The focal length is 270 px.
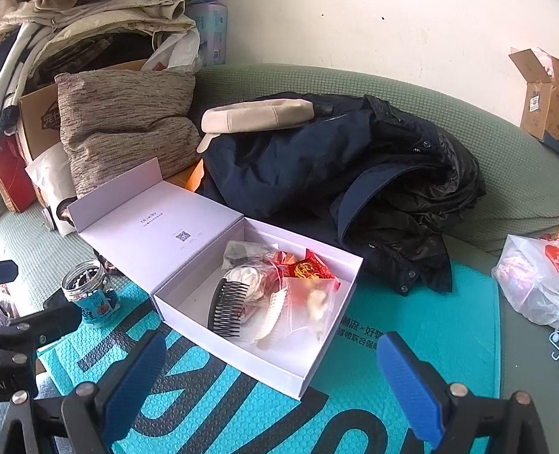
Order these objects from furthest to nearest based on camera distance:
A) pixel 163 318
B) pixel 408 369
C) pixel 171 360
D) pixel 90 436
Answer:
pixel 163 318
pixel 171 360
pixel 408 369
pixel 90 436

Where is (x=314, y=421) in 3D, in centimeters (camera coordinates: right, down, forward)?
(4.3, 22.2, 24.5)

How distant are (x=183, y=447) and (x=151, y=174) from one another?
1.648 ft

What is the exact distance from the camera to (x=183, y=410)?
0.24 m

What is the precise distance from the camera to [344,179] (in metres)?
0.42

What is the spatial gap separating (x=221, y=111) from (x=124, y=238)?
0.902 ft

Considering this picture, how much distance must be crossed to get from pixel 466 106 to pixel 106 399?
725 mm

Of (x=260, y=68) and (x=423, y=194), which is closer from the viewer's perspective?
(x=423, y=194)

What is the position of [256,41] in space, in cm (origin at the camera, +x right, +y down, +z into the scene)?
(-7.1, -62.9, 73.2)

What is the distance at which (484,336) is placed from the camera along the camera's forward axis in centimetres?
32.3

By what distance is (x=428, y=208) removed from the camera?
0.41 m

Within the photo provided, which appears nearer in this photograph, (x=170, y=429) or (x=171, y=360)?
(x=170, y=429)

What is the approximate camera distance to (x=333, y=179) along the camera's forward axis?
420 mm

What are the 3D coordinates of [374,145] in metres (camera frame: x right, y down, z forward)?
(0.148, -0.131, 0.387)

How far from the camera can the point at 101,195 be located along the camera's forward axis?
0.42 meters

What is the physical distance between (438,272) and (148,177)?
0.61 meters

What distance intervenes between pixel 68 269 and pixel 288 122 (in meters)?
0.53

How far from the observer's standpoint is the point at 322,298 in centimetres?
35.9

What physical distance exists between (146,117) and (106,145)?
0.380 ft

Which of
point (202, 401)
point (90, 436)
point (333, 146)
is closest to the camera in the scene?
point (90, 436)

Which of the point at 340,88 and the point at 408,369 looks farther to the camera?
the point at 340,88

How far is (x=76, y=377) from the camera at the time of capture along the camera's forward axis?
241 millimetres

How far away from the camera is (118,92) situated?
445mm
